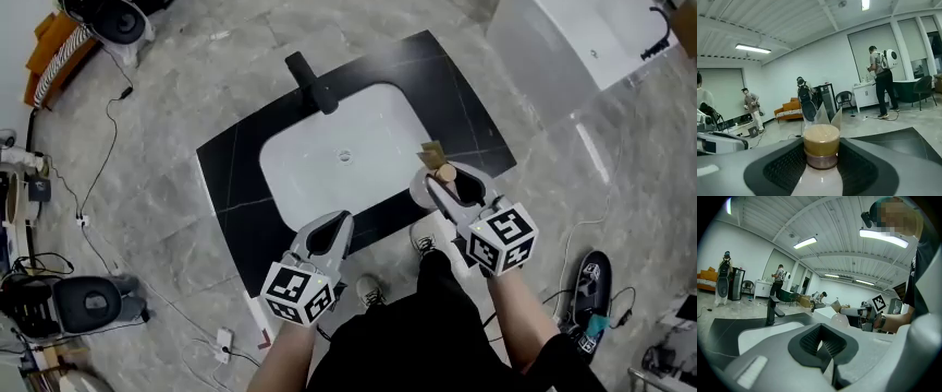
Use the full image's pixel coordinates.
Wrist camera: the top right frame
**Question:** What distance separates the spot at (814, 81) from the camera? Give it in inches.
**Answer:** around 151 inches

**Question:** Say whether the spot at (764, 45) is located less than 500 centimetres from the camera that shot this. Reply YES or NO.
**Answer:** YES

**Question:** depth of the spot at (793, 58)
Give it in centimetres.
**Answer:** around 397 centimetres

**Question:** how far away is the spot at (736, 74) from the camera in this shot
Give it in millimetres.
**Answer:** around 3558 millimetres

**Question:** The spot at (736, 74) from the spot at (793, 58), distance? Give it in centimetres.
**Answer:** around 242 centimetres

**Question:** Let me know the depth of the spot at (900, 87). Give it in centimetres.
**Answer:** around 238 centimetres

